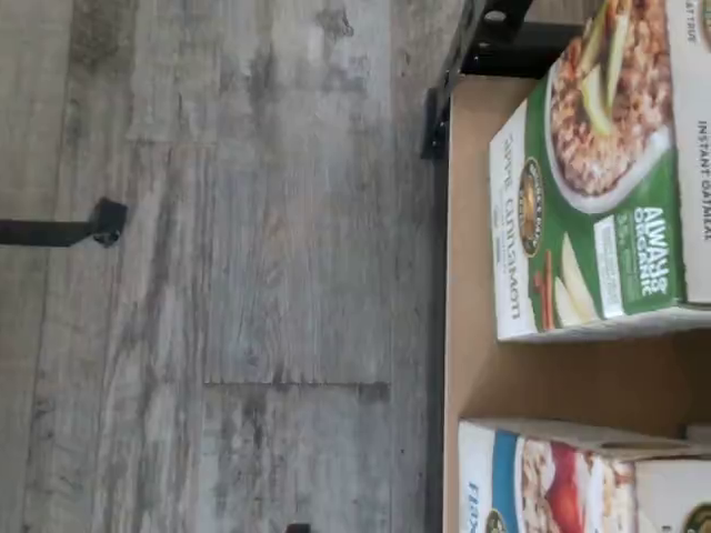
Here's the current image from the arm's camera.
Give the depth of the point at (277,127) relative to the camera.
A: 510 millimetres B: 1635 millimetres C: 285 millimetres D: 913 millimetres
A
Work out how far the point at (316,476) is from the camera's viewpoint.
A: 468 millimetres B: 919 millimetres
A
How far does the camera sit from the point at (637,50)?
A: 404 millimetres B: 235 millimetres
B
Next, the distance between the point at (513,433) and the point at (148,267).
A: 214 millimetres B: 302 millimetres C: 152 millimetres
B
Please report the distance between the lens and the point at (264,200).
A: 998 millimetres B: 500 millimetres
B
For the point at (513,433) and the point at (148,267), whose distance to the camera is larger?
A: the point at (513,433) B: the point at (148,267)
B
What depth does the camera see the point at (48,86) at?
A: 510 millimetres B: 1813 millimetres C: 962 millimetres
A
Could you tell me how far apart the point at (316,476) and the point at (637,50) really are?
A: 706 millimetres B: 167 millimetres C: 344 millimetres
C
